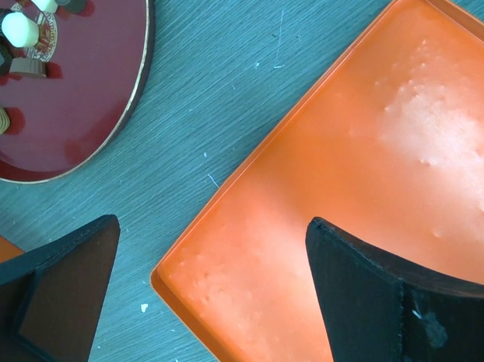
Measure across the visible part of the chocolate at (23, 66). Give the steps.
True size ≈ 3.2 cm
Endpoints: (10, 65), (45, 69)
Size in the image = √((45 - 10)² + (69 - 65)²) = 35 px
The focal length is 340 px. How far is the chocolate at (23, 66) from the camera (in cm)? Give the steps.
Distance = focal length × true size / size in the image = 340 × 3.2 / 35 = 31.1 cm
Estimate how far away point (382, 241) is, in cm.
26.2
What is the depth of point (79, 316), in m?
0.11
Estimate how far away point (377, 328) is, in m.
0.09
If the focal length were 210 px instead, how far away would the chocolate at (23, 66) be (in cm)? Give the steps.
Distance = focal length × true size / size in the image = 210 × 3.2 / 35 = 19.2 cm
